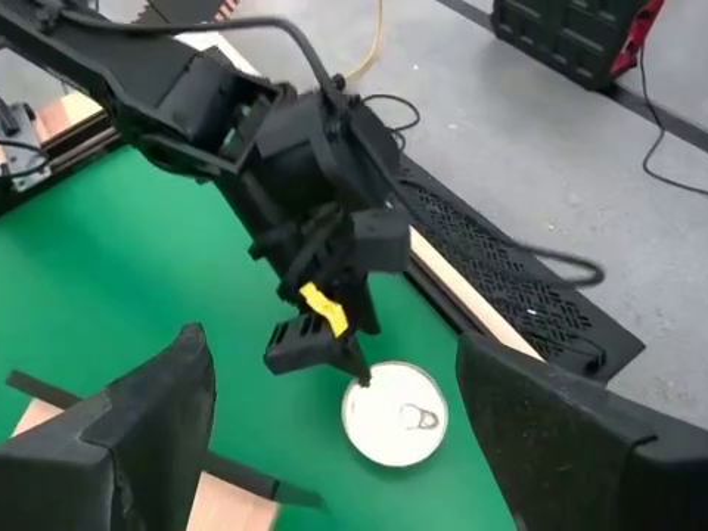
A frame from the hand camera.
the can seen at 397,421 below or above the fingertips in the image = below
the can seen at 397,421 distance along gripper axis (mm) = 227
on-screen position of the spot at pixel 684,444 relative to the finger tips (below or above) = below
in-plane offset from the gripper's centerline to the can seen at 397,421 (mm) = 72 to the right, 199 down
